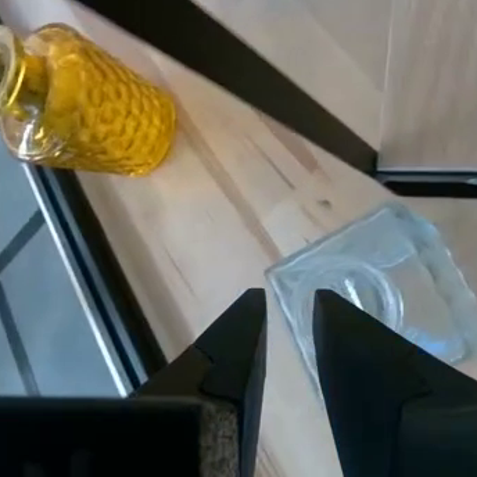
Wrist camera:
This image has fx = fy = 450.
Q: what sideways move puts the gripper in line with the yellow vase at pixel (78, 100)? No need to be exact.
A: 10 cm to the left
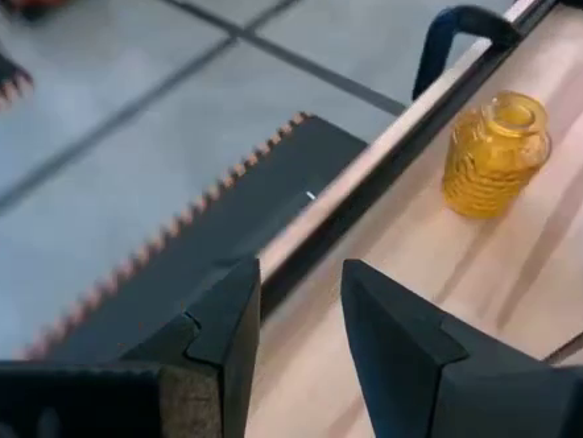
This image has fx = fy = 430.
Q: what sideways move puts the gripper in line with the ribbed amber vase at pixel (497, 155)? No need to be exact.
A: 16 cm to the right
